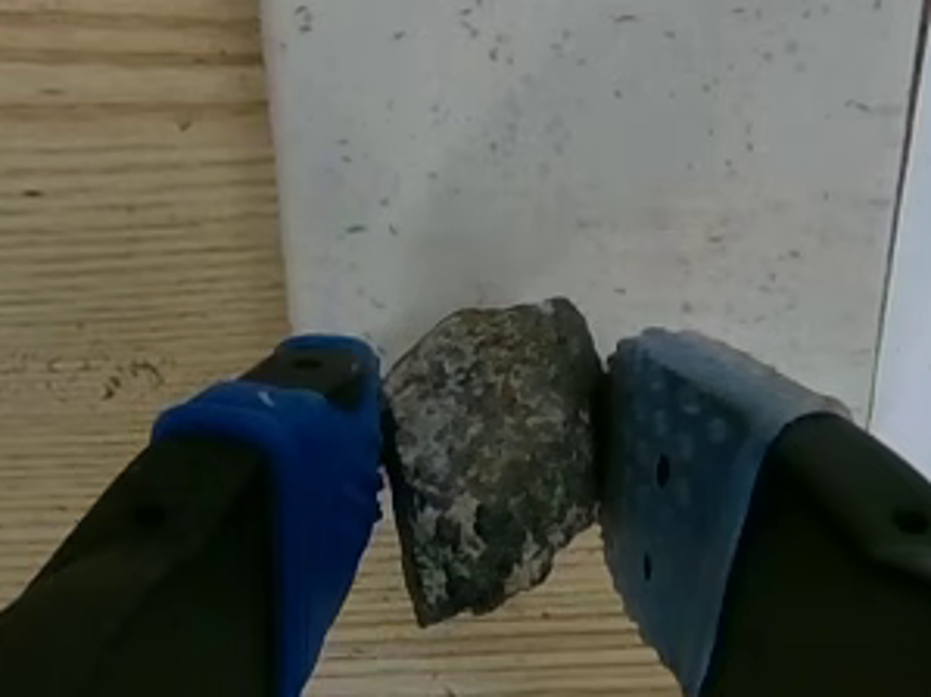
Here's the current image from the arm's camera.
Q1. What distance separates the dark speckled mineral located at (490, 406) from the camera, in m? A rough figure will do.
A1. 0.13 meters

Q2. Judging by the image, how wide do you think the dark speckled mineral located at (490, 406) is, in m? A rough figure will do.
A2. 0.02 meters

